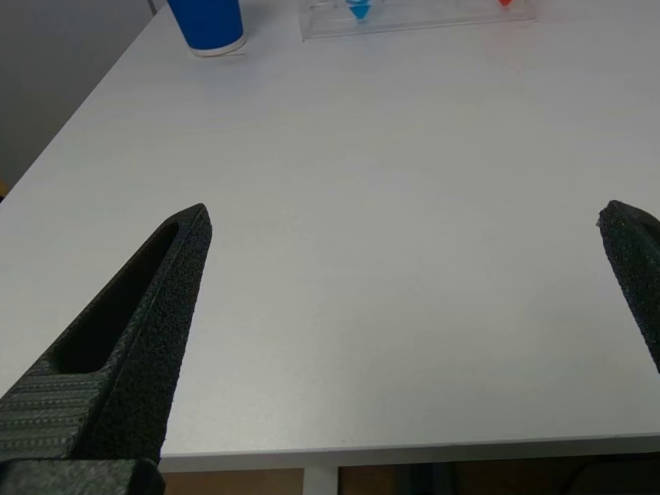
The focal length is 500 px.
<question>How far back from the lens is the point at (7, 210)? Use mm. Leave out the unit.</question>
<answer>372</answer>
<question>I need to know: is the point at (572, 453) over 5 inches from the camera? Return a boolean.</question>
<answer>true</answer>
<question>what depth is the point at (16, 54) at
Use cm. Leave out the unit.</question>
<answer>82.5</answer>
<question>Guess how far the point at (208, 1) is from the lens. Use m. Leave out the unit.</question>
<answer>0.468</answer>
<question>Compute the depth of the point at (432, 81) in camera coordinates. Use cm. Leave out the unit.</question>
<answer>41.8</answer>
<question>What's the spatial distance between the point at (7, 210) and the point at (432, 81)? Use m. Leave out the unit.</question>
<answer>0.343</answer>
